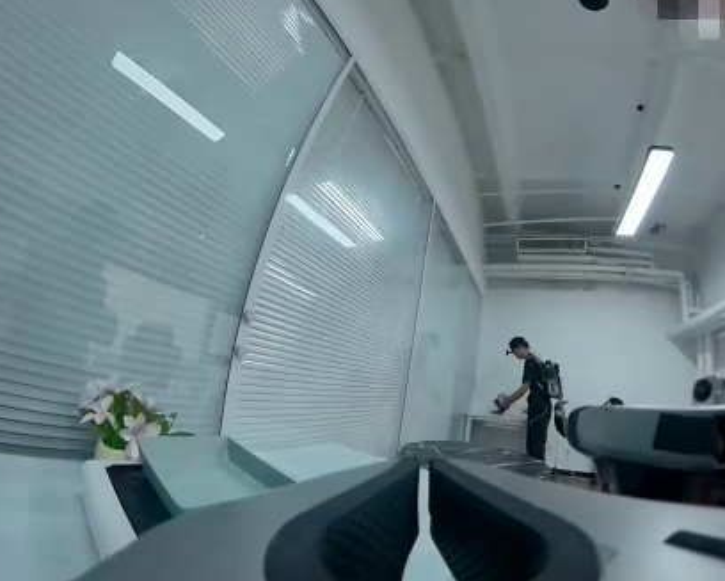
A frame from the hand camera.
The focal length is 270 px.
### What's the z-distance of the point at (x=592, y=398) from the camera? Use a full sentence.
The range from the camera to the point at (x=592, y=398) is 2.35 meters.

### Is the point at (x=370, y=302) farther from the camera than the spot at (x=194, y=475), or is it the other way around? Use a full sentence.
Of the point at (x=370, y=302) and the spot at (x=194, y=475), the one sitting further away is the point at (x=370, y=302).

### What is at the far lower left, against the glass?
A vase of flowers

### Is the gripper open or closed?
Slightly open

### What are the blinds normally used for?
Blocking light and giving privacy

### How much distance separates the camera from the person at (x=533, y=400)? Use a full sentence.
The estimated depth of the person at (x=533, y=400) from the camera is 2.47 meters.

